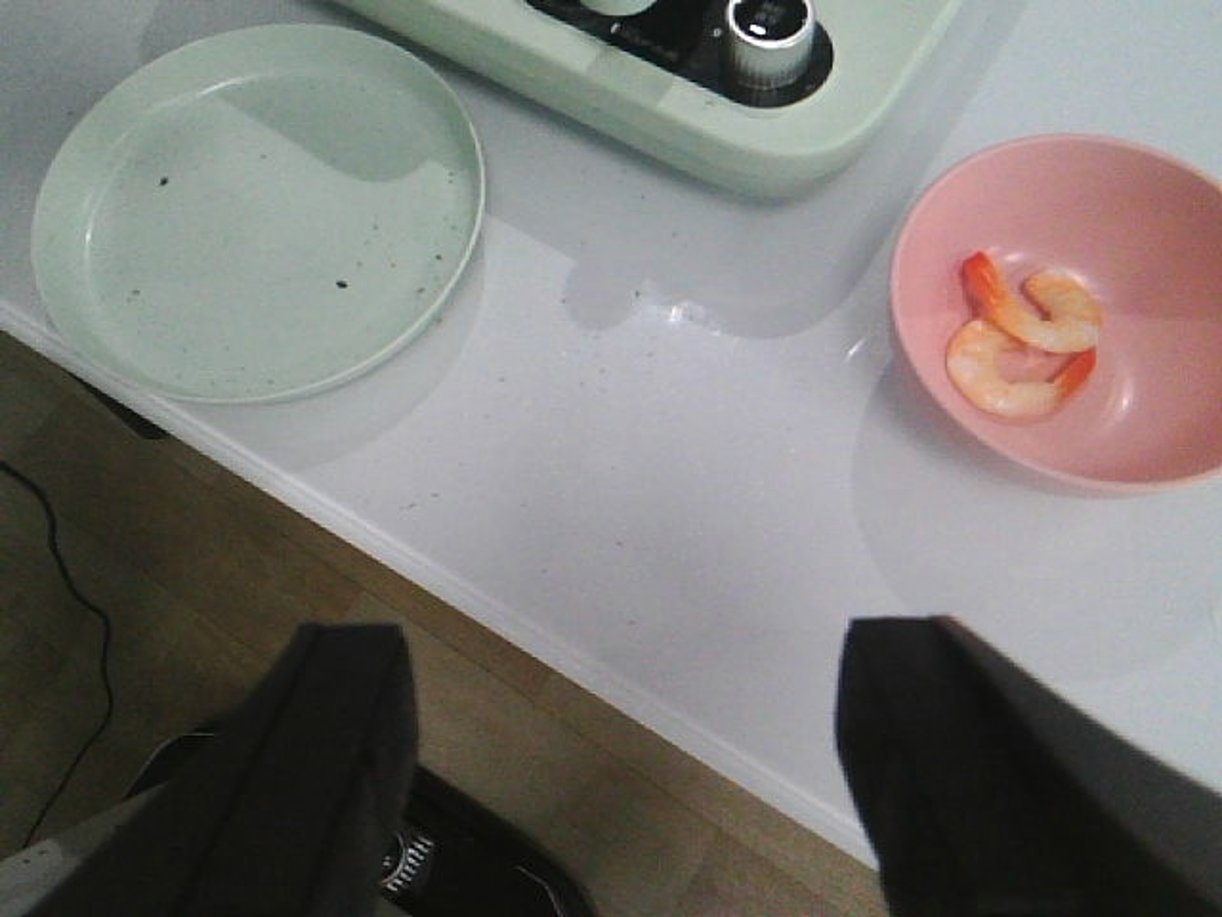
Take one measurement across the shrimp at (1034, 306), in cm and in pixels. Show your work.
Real size: about 4.8 cm
Opposite edges: (970, 291), (1100, 323)
Size in pixels = sqrt((1100 - 970)^2 + (323 - 291)^2) = 134 px
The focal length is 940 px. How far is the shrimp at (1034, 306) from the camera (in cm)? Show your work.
Depth = focal length * real size / size in pixels = 940 * 4.8 / 134 = 33.7 cm
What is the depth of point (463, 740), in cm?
108.7
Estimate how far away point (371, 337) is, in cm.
37.8
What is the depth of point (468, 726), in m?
1.09
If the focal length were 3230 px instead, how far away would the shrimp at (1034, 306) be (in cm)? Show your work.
Depth = focal length * real size / size in pixels = 3230 * 4.8 / 134 = 115.7 cm
